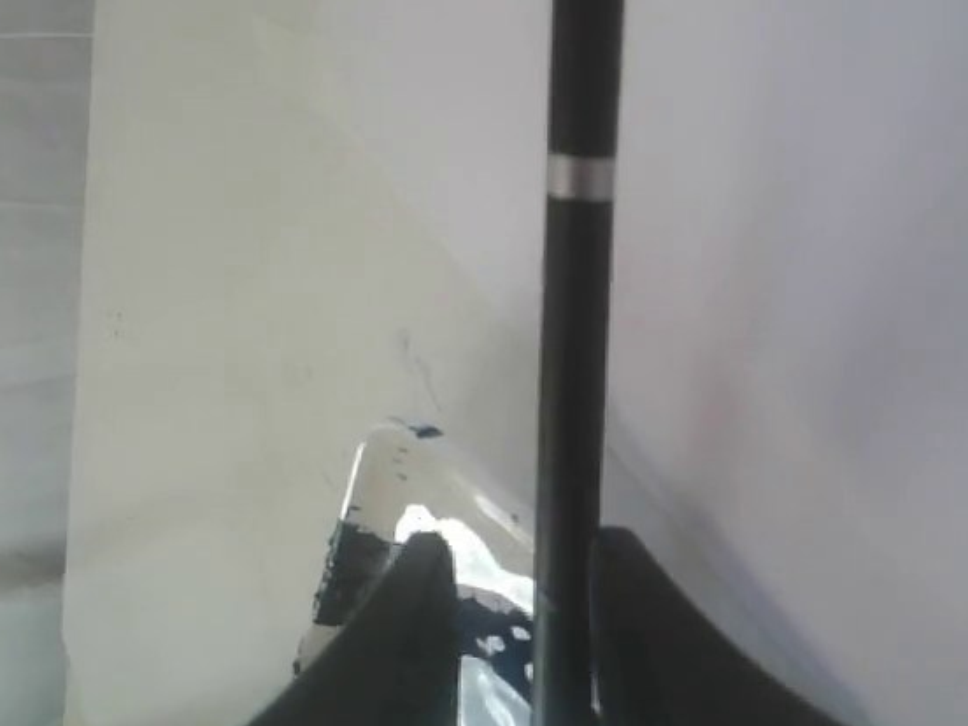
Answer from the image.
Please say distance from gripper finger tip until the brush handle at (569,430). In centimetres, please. approx 2.7 cm
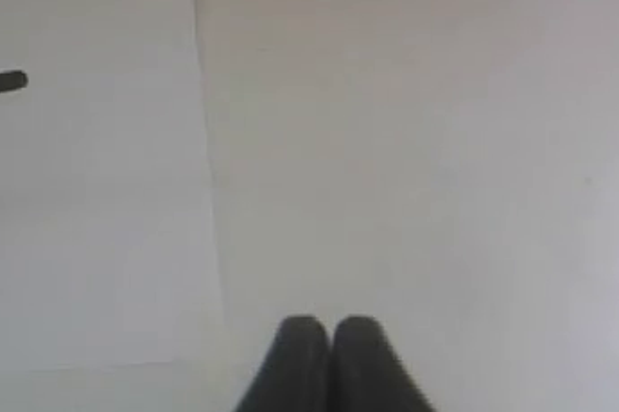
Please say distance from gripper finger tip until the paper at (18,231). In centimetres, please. approx 27.4 cm
